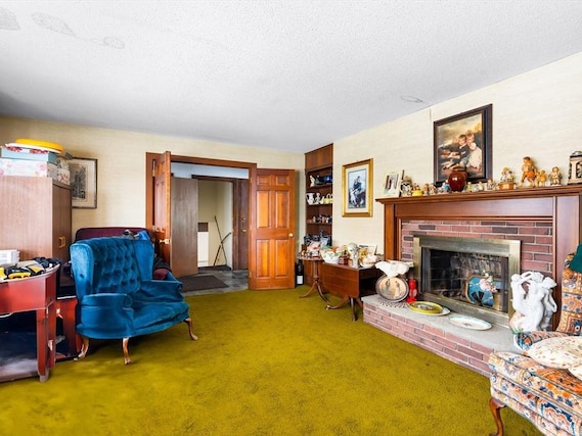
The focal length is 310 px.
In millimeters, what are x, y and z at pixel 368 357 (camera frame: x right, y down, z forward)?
(652, 1171, 2545)

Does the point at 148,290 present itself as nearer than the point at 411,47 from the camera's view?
No

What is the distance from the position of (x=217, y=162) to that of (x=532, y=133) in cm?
403

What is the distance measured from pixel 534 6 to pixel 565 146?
111 cm

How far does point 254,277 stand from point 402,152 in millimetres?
2937

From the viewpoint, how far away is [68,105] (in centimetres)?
339

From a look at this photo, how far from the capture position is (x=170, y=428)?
5.70 feet

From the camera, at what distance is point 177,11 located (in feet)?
5.90

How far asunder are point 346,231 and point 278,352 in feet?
7.61

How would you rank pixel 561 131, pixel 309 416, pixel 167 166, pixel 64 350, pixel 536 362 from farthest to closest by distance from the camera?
pixel 167 166 > pixel 64 350 > pixel 561 131 > pixel 309 416 > pixel 536 362

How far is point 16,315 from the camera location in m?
3.07

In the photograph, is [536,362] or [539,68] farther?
[539,68]

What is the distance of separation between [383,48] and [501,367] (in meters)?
2.10

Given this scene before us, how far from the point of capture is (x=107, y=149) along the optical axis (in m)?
4.28

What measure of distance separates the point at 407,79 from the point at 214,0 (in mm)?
1694

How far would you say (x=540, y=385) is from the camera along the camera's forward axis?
4.52 feet

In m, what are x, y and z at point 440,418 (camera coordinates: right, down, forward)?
(0.88, 1.17, 1.77)

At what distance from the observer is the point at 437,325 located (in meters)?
2.62

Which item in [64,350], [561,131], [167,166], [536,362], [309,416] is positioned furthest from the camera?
[167,166]

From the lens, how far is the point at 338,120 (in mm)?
3788

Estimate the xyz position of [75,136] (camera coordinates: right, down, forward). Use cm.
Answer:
(-280, -107, 412)

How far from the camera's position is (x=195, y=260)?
20.9 feet
